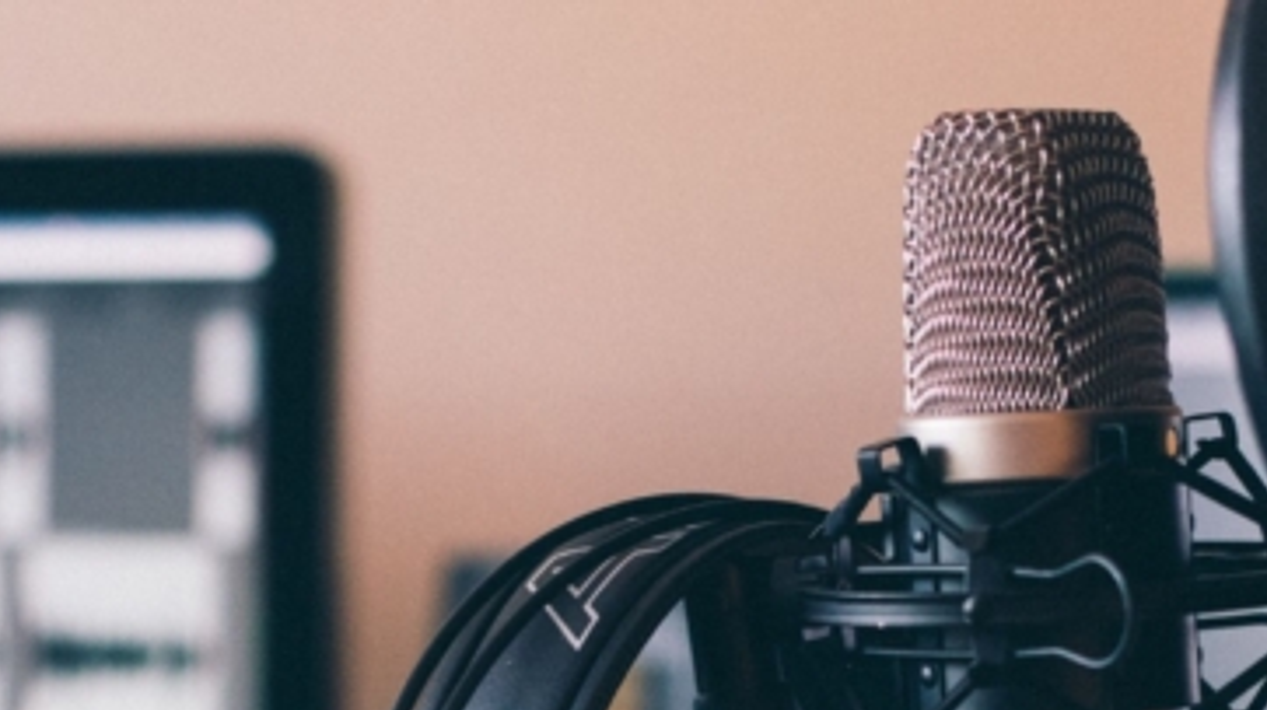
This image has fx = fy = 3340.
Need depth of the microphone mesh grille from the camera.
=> 23.7 inches.
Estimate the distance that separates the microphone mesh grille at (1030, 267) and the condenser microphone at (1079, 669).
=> 3.0 inches.
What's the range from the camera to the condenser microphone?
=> 23.0 inches.
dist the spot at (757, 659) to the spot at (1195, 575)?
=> 3.2 inches.
